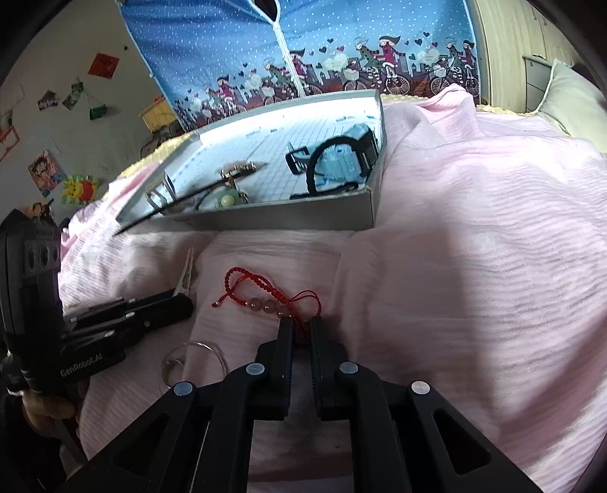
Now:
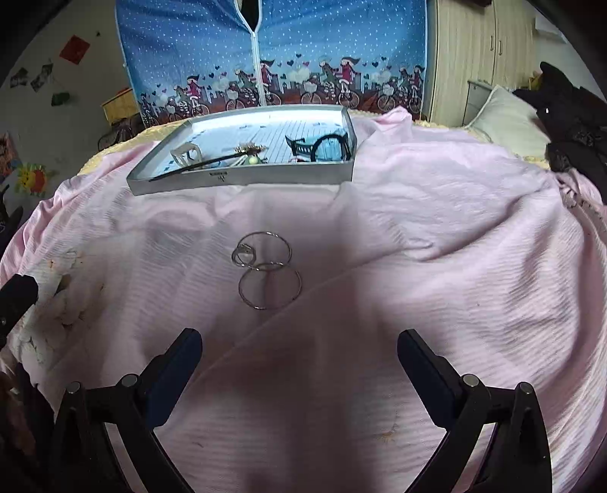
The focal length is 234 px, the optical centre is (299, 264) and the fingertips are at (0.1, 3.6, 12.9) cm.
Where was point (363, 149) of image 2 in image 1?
[400, 156]
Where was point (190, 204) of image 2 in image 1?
[159, 260]
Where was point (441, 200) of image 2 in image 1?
[532, 263]
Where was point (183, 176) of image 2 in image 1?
[155, 221]
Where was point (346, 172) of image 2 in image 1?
[361, 210]
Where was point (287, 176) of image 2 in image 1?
[267, 221]
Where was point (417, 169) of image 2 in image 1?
[492, 191]
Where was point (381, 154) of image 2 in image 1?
[431, 163]
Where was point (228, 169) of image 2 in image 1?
[190, 215]
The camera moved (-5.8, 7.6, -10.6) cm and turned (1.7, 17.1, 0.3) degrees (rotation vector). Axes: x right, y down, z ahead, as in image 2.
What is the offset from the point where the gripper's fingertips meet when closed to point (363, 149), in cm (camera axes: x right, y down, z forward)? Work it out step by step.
Match in image 1: (400, 156)
Lens distortion: large, but it has little effect on this depth
Corrected for the turn = (400, 156) rotated by (-1.7, -17.1, -0.3) degrees = (323, 172)
Parallax in x = 323 − 363 = -40 px
Pixels from centre = 323 − 299 = 24 px
Depth = (focal length × move right − pixels from centre × move ahead) ÷ parallax = (234 × (-5.8) − 24 × (-10.6)) ÷ (-40) = (-1357.2 − (-254.4)) ÷ (-40) = -1102.8 ÷ (-40) = 27.6 cm
Right of the camera ≈ 8.4 cm
Down from the camera ≈ -15.3 cm
From the fingertips = (right, down, depth) − fingertips = (8.4, -15.3, 27.6) − (0.1, 3.6, 12.9) = (8.3, -18.9, 14.7) cm
Would the fingertips close on that exact spot? no
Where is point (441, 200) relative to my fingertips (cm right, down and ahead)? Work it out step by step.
Match in image 1: (532, 263)
Lens distortion: too large to triangulate
Depth by eye ≈ 22.7 cm
Right of the camera ≈ 16.4 cm
Down from the camera ≈ -7.4 cm
From the fingertips = (right, down, depth) − fingertips = (16.4, -7.4, 22.7) − (0.1, 3.6, 12.9) = (16.3, -11.0, 9.8) cm
Would the fingertips close on that exact spot? no
